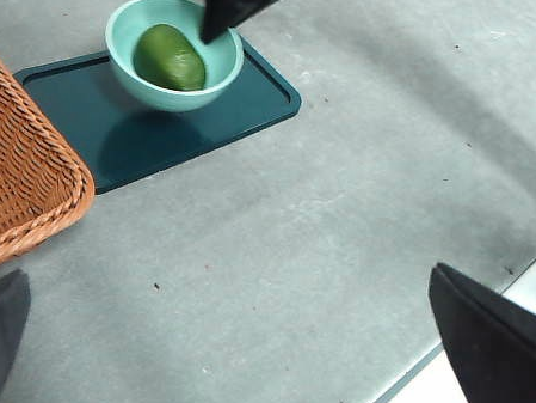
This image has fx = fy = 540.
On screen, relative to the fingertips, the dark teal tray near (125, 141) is higher.
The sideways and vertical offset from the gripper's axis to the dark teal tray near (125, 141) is 0.100 meters to the left and 0.096 meters down.
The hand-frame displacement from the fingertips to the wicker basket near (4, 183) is 0.183 meters to the left, 0.105 meters down and 0.292 meters forward.
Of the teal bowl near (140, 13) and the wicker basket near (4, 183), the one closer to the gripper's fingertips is the wicker basket.
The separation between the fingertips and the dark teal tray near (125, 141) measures 0.393 meters.
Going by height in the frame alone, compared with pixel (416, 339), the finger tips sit higher.
